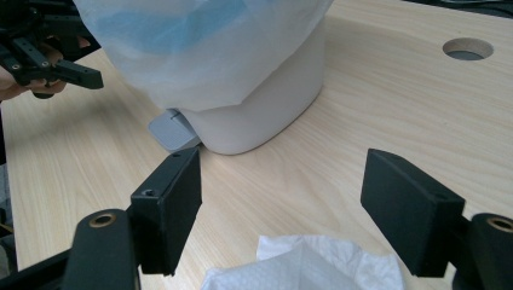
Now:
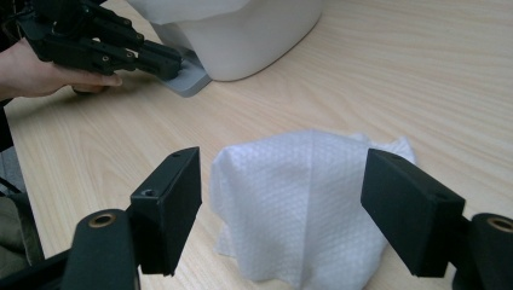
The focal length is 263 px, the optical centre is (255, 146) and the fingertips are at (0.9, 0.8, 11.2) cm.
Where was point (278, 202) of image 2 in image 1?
out of view
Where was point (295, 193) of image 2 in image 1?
out of view
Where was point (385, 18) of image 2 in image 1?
[384, 100]
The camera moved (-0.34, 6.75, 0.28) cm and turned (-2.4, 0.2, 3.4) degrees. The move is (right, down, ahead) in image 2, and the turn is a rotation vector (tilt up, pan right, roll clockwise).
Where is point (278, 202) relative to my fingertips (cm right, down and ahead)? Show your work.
Same point in image 1: out of view, so can't triangulate
Depth by eye: about 14.5 cm
Right of the camera = (x - centre x) * depth / focal length = (278 - 255) * 14.5 / 263 = 1.3 cm
Down from the camera = (y - centre y) * depth / focal length = (202 - 146) * 14.5 / 263 = 3.1 cm
Offset = (right, down, depth) - fingertips = (1.3, 3.1, 14.5) - (0.9, 0.8, 11.2) = (0.4, 2.3, 3.3) cm
If I closed now, would that point be between the fingertips? no
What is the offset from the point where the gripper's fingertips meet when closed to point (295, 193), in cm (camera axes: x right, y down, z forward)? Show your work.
Same point in image 1: out of view, so can't triangulate
Depth by eye: about 14.1 cm
Right of the camera = (x - centre x) * depth / focal length = (295 - 255) * 14.1 / 263 = 2.1 cm
Down from the camera = (y - centre y) * depth / focal length = (193 - 146) * 14.1 / 263 = 2.5 cm
Offset = (right, down, depth) - fingertips = (2.1, 2.5, 14.1) - (0.9, 0.8, 11.2) = (1.2, 1.7, 2.9) cm
If I closed now, would that point be between the fingertips? no
